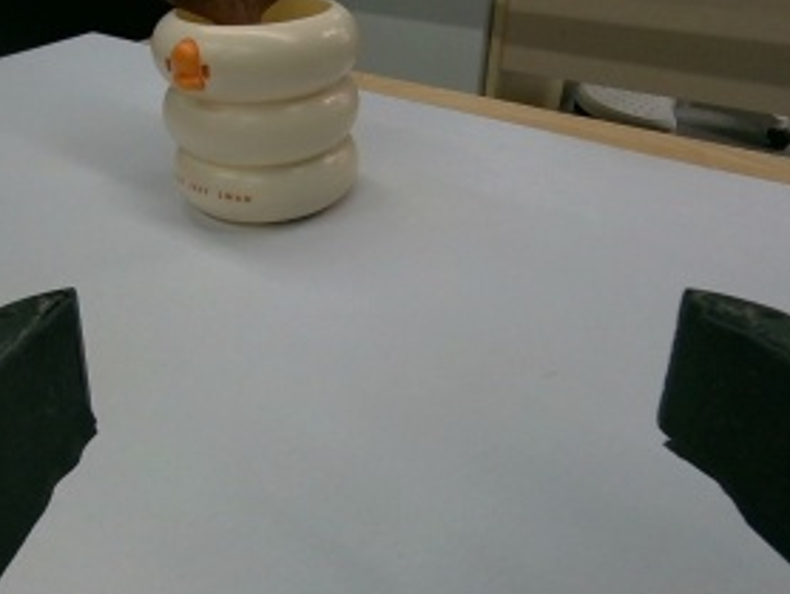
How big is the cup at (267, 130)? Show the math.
Actual size: about 9.4 cm
Opposite edges: (251, 24), (281, 221)
Apparent size = sqrt((281 - 251)^2 + (221 - 24)^2) = 199 px
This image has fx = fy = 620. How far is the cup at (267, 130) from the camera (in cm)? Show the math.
Distance from the camera = focal length * actual size / apparent size = 620 * 9.4 / 199 = 29.3 cm
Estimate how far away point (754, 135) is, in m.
1.794
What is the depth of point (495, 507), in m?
0.184
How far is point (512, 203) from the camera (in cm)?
33.8
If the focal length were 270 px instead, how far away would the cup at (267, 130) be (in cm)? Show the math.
Distance from the camera = focal length * actual size / apparent size = 270 * 9.4 / 199 = 12.8 cm
